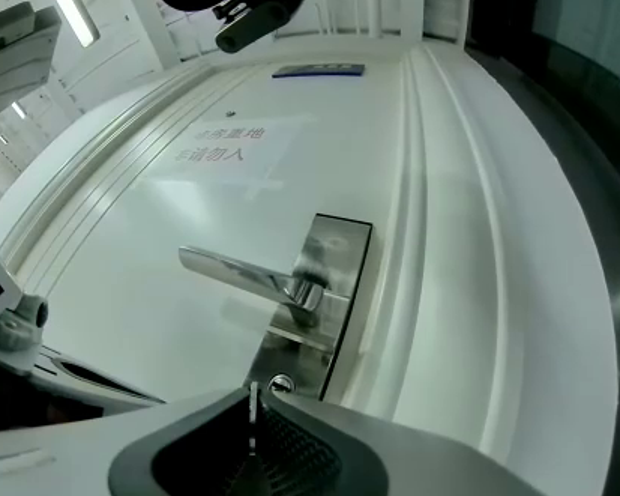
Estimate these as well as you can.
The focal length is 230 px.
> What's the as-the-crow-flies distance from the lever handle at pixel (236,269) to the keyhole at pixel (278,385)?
Best guess: 4.1 inches.
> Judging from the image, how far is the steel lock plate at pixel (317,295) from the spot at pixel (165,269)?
They're about 8.6 inches apart.
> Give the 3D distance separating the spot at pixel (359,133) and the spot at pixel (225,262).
Close to 13.9 inches.
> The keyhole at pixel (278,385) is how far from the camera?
Around 6.6 inches.
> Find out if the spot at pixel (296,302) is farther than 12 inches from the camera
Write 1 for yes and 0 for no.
0
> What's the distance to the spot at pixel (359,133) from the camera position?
About 15.8 inches.
